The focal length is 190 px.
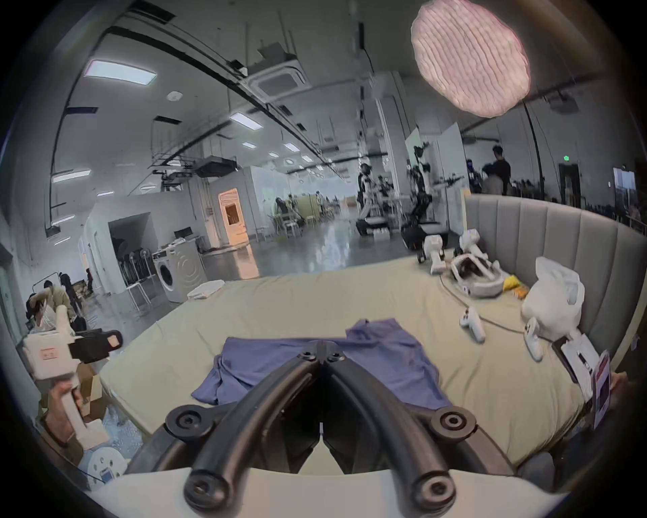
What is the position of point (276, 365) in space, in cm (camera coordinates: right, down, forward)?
(-14.4, 32.1, 51.0)

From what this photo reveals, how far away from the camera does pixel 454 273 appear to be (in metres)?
0.719

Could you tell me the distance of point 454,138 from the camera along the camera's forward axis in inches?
77.21

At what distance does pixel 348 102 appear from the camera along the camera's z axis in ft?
18.581

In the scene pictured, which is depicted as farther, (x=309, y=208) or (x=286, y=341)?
(x=309, y=208)

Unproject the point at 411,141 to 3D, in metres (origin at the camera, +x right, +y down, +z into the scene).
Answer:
(1.893, -2.552, 3.361)

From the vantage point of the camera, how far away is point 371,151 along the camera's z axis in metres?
6.403

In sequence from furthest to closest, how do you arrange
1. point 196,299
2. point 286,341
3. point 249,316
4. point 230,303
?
1. point 196,299
2. point 230,303
3. point 249,316
4. point 286,341

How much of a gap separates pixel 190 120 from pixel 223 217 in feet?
13.343

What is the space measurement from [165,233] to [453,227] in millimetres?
8565

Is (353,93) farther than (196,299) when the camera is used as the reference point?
Yes

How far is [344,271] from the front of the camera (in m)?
1.157

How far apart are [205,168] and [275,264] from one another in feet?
16.855

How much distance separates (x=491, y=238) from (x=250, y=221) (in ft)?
24.413

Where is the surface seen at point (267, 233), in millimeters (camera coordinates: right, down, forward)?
(-2140, -988, 6973)

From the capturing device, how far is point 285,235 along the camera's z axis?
21.055 ft

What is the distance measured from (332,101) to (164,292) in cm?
794.8

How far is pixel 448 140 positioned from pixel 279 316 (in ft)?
10.848

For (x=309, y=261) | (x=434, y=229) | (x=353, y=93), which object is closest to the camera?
(x=434, y=229)

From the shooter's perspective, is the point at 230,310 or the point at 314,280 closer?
the point at 230,310

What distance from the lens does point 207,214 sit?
675.5 centimetres

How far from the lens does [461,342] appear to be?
0.424m

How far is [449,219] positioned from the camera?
304.0 cm
